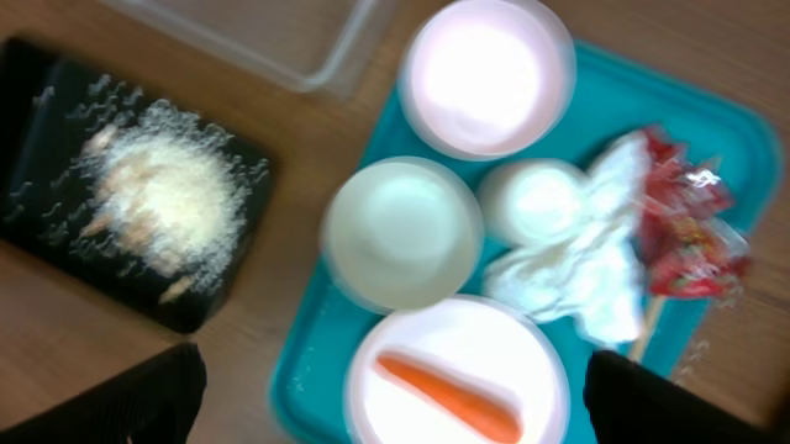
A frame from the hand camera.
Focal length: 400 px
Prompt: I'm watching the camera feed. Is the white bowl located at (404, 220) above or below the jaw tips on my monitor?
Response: above

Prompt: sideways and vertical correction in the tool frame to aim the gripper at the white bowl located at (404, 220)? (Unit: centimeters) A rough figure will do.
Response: right by 1 centimeter and down by 8 centimeters

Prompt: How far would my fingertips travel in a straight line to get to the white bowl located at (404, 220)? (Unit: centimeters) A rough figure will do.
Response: 26 centimeters

